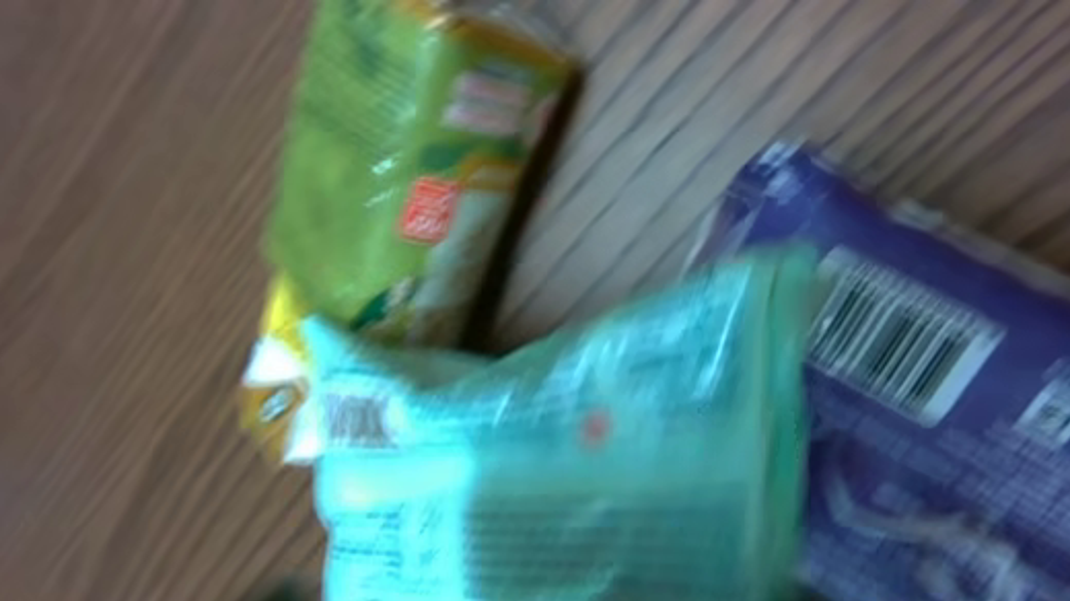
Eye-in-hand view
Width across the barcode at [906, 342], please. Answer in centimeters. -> 2.8
